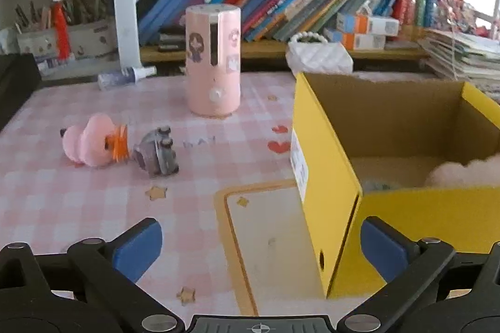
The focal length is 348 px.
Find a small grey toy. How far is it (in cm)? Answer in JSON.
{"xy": [156, 152], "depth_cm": 39.5}
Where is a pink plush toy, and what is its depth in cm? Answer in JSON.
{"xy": [470, 173], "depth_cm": 33.0}
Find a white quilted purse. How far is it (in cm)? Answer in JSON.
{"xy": [319, 55], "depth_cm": 69.5}
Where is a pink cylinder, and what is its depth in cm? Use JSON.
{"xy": [211, 60], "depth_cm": 49.8}
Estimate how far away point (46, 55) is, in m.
0.733
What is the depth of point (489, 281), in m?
0.065
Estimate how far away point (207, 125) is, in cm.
52.5
